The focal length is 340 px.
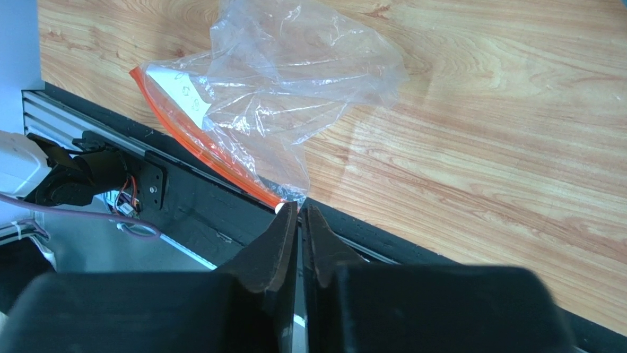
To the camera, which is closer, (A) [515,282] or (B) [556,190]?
(A) [515,282]

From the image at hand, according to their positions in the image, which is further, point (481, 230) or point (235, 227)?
point (235, 227)

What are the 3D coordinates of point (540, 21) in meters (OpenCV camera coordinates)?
(0.174, -0.119, 0.266)

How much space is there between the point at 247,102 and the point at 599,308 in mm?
349

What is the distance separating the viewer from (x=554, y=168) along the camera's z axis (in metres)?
0.28

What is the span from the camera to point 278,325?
2.25 inches

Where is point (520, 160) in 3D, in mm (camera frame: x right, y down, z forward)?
(174, -14, 294)

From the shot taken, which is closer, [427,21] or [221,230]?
[427,21]

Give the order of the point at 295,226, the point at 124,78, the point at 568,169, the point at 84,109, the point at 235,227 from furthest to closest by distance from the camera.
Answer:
the point at 84,109 → the point at 124,78 → the point at 235,227 → the point at 568,169 → the point at 295,226

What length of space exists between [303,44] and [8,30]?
0.59 meters

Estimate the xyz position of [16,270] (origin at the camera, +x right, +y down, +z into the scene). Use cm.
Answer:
(-60.8, 19.4, 67.0)

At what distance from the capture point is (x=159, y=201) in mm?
509

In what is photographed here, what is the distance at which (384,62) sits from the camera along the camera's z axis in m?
0.32

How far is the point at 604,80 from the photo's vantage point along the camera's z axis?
258mm

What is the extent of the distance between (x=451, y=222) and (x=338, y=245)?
26.8 cm

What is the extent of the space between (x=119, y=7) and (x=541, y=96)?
1.729 feet

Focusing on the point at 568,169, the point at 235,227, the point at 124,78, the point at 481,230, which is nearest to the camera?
the point at 568,169

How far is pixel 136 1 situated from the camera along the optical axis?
0.45 meters

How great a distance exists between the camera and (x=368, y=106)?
34.2cm

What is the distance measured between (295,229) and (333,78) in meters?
0.24

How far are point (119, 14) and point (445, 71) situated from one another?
0.45 m

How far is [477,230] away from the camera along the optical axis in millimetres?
323

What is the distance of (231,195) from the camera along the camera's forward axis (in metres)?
0.45
